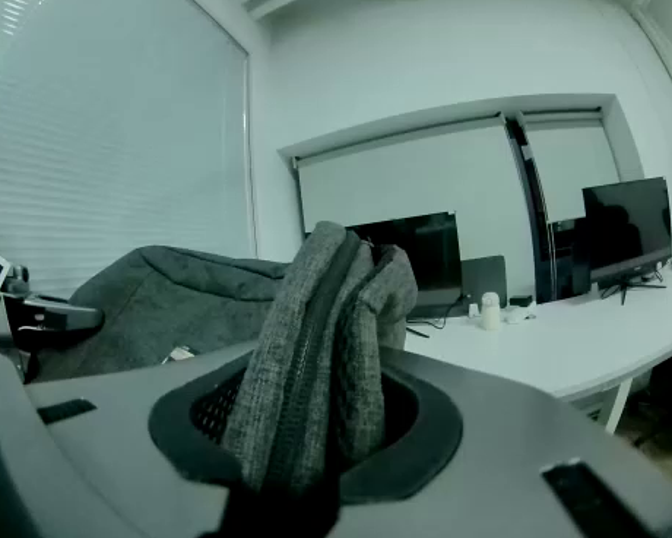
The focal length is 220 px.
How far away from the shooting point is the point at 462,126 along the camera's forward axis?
1.001 metres

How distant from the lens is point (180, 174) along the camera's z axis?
0.587 meters

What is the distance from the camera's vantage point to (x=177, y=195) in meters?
0.583

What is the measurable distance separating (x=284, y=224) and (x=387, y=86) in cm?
96.5

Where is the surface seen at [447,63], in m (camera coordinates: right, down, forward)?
(0.643, -1.062, 0.830)

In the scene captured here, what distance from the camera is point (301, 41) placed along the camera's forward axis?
1021mm

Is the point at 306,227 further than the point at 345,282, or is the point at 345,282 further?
the point at 306,227

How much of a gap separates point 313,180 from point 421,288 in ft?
2.903

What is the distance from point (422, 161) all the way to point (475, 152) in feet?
0.984

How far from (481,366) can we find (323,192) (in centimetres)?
113.3

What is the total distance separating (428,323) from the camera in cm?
95.7

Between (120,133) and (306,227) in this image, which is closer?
(120,133)

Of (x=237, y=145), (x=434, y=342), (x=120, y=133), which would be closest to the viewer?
(x=120, y=133)

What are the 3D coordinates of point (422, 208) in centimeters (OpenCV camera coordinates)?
(47.5, -31.6, 113.7)

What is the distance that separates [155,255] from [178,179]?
0.492 m

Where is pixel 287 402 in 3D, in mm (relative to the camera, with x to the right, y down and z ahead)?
(-16, 48, 73)

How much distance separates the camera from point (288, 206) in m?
1.283

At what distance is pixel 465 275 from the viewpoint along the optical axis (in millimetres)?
946

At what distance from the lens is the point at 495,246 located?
106.0cm

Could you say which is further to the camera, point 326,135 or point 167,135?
point 326,135

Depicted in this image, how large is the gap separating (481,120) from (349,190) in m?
0.868

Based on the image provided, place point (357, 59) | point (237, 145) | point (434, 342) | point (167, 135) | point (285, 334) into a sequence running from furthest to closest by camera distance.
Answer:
1. point (357, 59)
2. point (237, 145)
3. point (434, 342)
4. point (167, 135)
5. point (285, 334)

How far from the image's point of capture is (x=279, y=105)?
3.658ft
